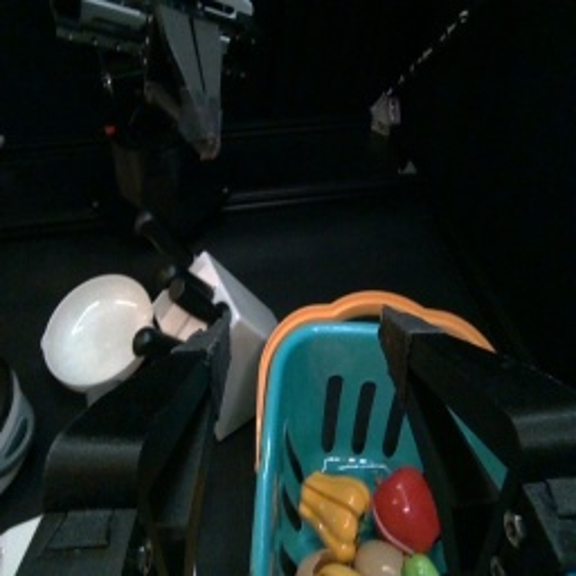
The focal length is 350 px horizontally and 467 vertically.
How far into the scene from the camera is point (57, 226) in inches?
19.68

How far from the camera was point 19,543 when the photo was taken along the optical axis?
28.0cm

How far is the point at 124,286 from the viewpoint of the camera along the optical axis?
43.1 centimetres

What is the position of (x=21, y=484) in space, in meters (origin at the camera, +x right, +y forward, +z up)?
(-0.246, 0.320, -0.136)

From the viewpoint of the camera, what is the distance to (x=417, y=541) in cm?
26.9

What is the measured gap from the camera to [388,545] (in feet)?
0.899

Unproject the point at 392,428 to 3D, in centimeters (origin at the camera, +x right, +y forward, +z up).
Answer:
(9.2, 31.6, -9.6)

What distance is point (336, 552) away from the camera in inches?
10.81

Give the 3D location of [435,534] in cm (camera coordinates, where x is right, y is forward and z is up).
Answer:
(11.4, 27.3, -14.5)

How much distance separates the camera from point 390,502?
0.912ft

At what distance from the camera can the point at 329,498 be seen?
29.2 centimetres

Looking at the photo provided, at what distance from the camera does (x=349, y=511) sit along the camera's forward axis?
281 mm
